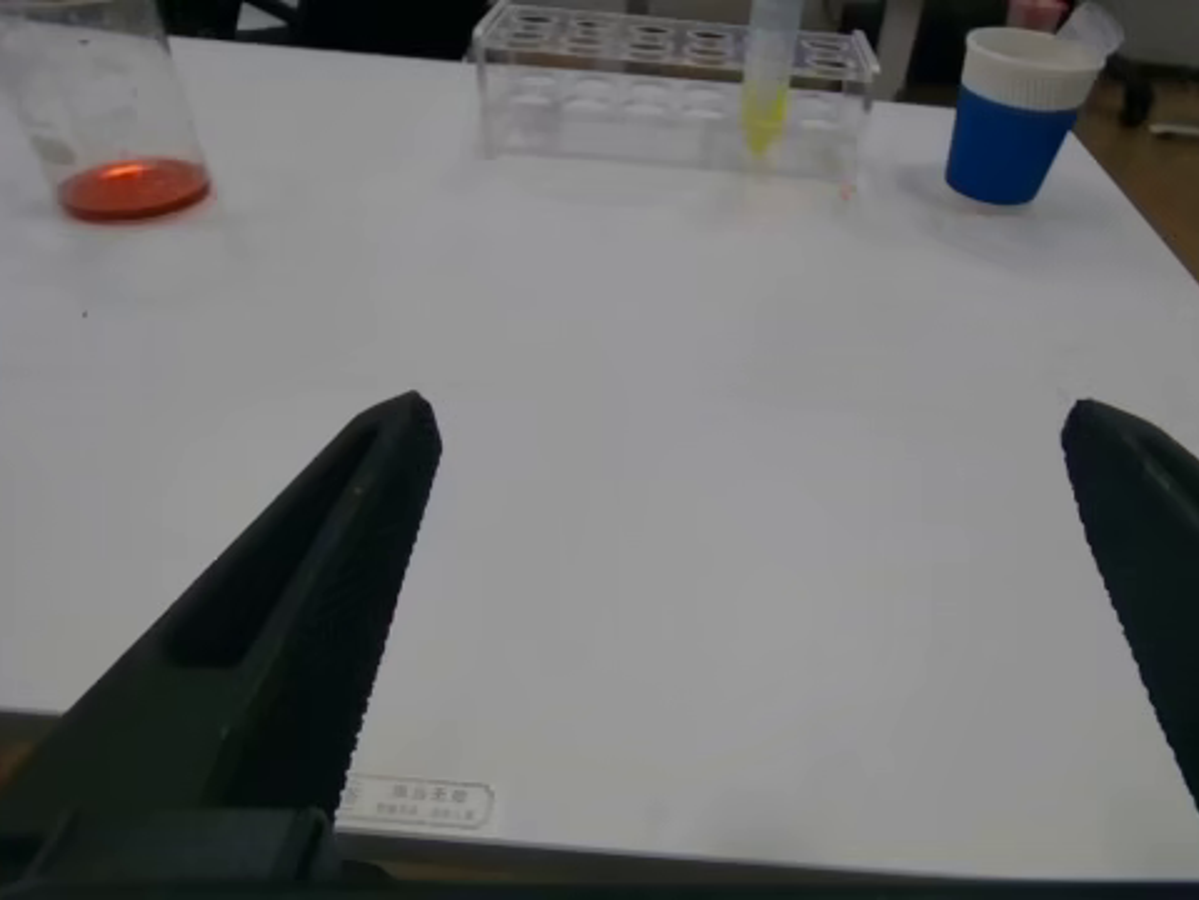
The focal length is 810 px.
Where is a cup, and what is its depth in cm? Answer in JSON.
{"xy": [1032, 71], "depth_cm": 43.9}
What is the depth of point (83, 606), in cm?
25.1
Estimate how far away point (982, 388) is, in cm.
36.7
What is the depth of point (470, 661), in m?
0.248
